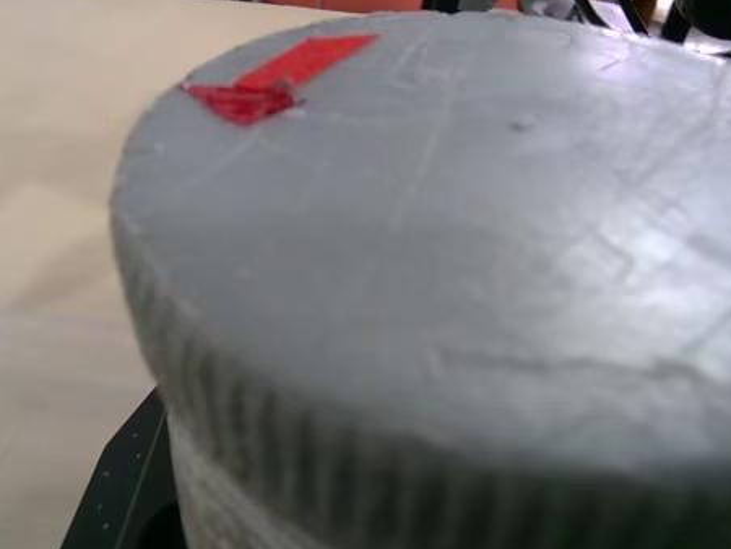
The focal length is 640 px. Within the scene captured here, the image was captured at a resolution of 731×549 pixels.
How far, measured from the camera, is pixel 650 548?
0.056 m

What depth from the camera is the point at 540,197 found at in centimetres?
7.2

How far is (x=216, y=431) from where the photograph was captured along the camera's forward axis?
6.4cm

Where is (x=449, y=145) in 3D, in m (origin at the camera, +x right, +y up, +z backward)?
(0.010, 0.016, -0.077)

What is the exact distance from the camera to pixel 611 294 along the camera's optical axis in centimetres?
6.3

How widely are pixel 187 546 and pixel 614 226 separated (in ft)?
0.190

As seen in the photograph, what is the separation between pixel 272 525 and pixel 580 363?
3.7 cm

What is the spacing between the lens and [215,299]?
2.42 inches

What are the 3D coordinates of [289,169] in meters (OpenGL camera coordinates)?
(-0.009, 0.012, -0.074)

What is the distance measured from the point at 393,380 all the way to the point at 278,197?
1.02 inches

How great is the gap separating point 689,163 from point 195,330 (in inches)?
2.36

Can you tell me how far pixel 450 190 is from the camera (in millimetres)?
72

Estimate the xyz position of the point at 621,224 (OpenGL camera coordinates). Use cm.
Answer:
(2.8, 0.5, -6.9)

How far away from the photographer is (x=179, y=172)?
0.073m

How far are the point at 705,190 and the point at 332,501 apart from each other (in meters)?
0.054

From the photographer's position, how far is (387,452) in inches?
2.19

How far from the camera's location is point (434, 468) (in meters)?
0.055

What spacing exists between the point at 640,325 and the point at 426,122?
36 millimetres
